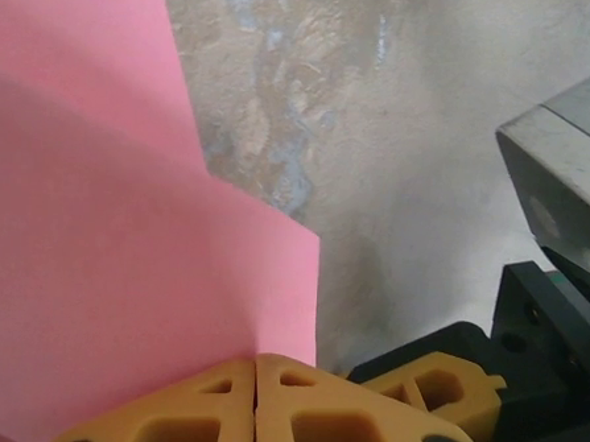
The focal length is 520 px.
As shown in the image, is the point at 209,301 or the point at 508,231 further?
the point at 508,231

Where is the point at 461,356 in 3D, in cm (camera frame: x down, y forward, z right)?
(3.5, 13.9, 4.3)

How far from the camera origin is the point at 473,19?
0.157 meters

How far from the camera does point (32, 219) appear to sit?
0.207 ft

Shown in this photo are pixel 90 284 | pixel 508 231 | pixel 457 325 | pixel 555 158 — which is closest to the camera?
pixel 90 284

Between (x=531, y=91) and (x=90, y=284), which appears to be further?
(x=531, y=91)

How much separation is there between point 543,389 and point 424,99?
8.0 centimetres

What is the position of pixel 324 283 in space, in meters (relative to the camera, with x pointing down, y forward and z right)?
(0.016, 0.134, 0.007)

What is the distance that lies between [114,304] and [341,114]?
0.070 metres

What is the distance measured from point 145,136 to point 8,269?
3.0cm

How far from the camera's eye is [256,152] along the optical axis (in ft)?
0.334

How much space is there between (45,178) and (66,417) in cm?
3.5

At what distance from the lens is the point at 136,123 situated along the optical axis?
79 millimetres

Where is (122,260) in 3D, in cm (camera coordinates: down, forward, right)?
(0.6, 7.2, -2.5)

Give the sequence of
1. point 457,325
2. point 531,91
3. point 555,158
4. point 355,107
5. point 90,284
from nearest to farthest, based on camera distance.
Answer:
point 90,284 → point 555,158 → point 355,107 → point 457,325 → point 531,91

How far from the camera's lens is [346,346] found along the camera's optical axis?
0.152 metres

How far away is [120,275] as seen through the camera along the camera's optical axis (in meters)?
0.073

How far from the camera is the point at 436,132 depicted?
0.521 ft

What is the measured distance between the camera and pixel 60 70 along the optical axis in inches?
2.64

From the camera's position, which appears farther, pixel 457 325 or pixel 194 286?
pixel 457 325

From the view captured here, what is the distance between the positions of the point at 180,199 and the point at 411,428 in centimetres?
4.4

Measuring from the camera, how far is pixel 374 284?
154mm
